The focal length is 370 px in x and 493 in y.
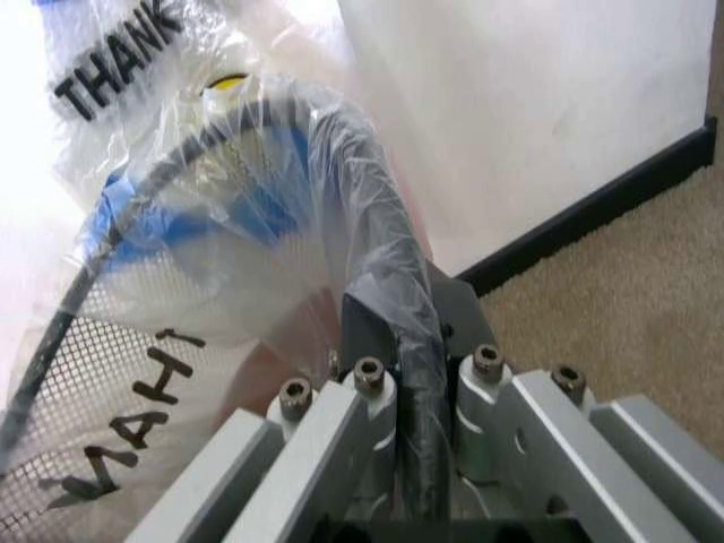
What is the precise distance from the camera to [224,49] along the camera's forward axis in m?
0.318

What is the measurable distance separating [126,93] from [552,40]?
441mm

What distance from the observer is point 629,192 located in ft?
1.660

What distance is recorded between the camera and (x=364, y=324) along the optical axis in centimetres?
10.0

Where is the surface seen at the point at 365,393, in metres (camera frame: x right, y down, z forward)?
(0.002, 0.021, 0.085)

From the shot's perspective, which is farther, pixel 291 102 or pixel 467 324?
pixel 291 102

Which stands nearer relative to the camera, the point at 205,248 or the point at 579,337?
the point at 205,248

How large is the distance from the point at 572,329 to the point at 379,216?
47.2cm

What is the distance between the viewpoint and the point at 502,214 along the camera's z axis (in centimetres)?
50.6

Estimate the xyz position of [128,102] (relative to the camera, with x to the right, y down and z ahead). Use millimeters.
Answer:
(-220, -122, 347)

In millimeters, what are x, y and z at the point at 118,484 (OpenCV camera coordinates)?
(-130, 86, 196)

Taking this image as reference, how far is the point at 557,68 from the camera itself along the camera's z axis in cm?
41.5

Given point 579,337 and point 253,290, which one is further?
point 579,337

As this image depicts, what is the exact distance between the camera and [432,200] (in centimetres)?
48.1

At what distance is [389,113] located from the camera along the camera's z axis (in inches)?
16.41

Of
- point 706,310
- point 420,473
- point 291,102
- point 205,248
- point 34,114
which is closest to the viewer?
point 420,473

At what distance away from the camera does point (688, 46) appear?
0.422 metres

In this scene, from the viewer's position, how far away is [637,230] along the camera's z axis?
50.2 cm

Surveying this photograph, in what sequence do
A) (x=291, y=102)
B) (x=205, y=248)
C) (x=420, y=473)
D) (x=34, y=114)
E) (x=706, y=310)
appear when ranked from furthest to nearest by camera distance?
(x=706, y=310), (x=34, y=114), (x=205, y=248), (x=291, y=102), (x=420, y=473)

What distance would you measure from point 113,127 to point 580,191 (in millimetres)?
565

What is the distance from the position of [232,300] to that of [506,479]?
0.536 ft

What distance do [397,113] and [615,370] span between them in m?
0.345

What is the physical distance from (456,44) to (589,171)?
24.2 centimetres
